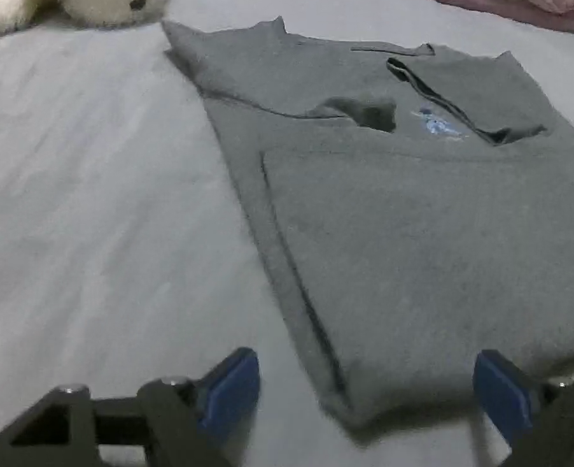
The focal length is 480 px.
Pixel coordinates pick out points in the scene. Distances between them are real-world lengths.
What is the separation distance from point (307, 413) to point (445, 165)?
0.191 meters

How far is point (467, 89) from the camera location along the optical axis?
40.6cm

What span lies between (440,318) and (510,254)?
2.71 inches

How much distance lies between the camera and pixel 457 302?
0.200m

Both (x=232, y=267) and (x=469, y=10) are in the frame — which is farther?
(x=469, y=10)

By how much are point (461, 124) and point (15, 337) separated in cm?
33.3

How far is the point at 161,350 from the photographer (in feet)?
0.553

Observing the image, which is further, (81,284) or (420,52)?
(420,52)

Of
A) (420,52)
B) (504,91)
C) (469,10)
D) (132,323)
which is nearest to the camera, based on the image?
(132,323)

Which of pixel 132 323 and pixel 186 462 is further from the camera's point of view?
pixel 132 323

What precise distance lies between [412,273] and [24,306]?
170 millimetres

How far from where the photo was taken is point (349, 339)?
0.178 m

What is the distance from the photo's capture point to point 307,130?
292mm

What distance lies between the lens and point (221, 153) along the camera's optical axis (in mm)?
276

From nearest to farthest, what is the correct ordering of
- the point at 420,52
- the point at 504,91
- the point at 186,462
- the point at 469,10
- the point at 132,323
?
the point at 186,462 → the point at 132,323 → the point at 504,91 → the point at 420,52 → the point at 469,10

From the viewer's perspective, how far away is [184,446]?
0.075 metres

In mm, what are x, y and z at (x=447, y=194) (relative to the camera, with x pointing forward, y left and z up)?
(265, -92, 23)

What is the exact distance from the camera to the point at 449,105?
0.370 m

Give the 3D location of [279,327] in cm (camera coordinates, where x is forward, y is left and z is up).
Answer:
(18.5, 0.3, -3.7)

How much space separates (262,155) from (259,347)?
12.7 centimetres

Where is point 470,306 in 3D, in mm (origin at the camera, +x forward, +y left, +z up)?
(198, -81, -32)

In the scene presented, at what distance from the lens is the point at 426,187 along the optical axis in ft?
0.873

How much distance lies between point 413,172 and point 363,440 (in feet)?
0.570
